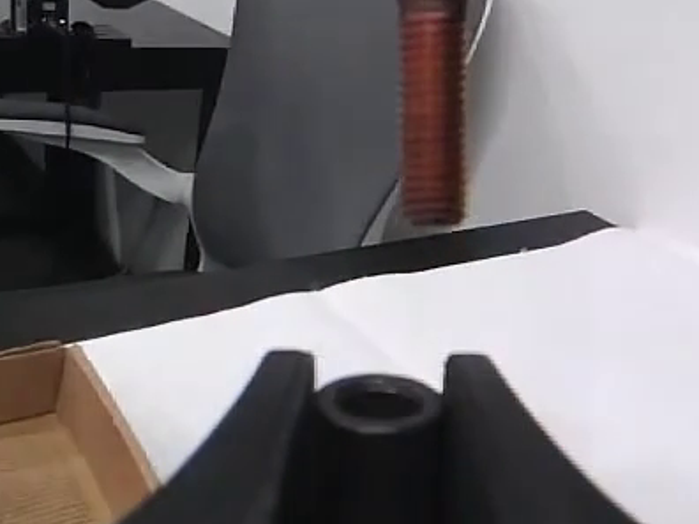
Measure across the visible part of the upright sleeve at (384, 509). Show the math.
Actual span ≈ 1.5 cm
Endpoints: (311, 507), (438, 511)
Span in pixels = √((438 − 311)² + (511 − 507)²) = 127 px
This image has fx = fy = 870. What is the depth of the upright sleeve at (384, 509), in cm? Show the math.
Distance = focal length × actual span ÷ span in pixels = 870 × 1.5 ÷ 127 = 10.3 cm
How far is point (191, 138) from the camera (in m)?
1.460
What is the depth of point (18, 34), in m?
1.236
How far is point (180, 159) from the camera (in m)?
1.450
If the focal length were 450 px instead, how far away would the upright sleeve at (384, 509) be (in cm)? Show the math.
Distance = focal length × actual span ÷ span in pixels = 450 × 1.5 ÷ 127 = 5.3 cm
